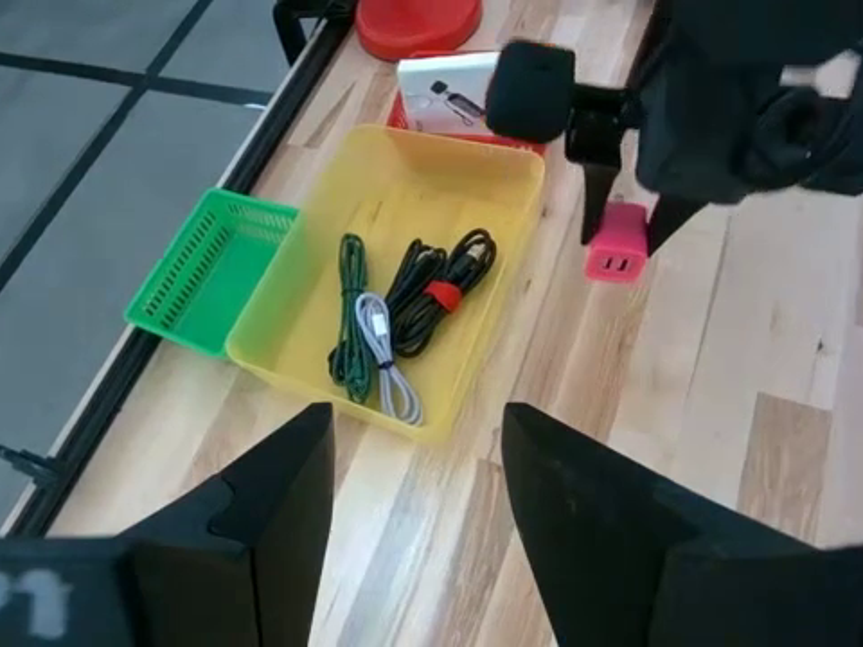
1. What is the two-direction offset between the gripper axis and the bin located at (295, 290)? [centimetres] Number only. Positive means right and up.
-7.7, -9.1
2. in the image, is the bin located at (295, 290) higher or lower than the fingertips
higher
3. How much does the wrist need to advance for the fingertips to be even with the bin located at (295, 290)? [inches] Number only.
16.2
